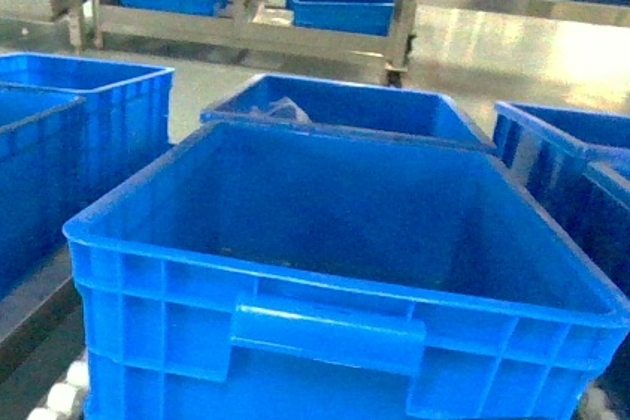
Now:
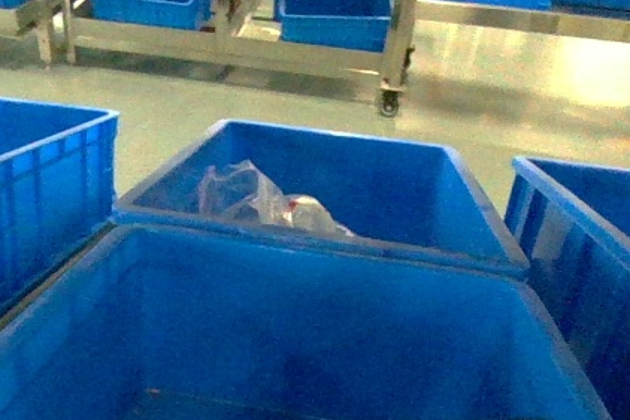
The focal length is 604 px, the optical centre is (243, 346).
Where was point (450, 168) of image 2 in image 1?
[444, 107]
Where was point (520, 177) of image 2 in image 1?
[501, 116]
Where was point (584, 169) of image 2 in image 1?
[556, 112]
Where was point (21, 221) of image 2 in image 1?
[112, 141]
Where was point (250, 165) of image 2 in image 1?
[288, 101]
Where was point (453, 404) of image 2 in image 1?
[443, 248]
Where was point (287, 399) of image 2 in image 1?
[324, 252]
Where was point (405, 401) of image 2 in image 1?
[409, 249]
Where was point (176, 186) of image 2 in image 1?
[234, 110]
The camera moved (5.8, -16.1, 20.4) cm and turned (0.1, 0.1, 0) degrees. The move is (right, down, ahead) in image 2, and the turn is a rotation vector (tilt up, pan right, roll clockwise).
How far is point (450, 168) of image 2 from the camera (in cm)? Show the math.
Match in image 1: (444, 107)
Lens distortion: small
Corrected for the turn = (444, 107) rotated by (-0.1, -0.1, 0) degrees = (443, 108)
Disparity in y = 108 - 168 = -60 px
Pixels from centre = 108 - 346 = -238 px
Depth = (focal length · move down - pixels from centre · move ahead) / disparity = (604 · (-16.1) - (-238) · 20.4) / (-60) = (-9724.4 - (-4855.2)) / (-60) = -4869.2 / (-60) = 81.2 cm
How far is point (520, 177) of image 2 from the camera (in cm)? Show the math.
Match in image 1: (501, 116)
Lens distortion: small
Corrected for the turn = (501, 116) rotated by (-0.1, -0.1, 0) degrees = (500, 117)
Disparity in y = 117 - 177 = -60 px
Pixels from centre = 117 - 346 = -229 px
Depth = (focal length · move down - pixels from centre · move ahead) / disparity = (604 · (-16.1) - (-229) · 20.4) / (-60) = (-9724.4 - (-4671.6)) / (-60) = -5052.8 / (-60) = 84.2 cm
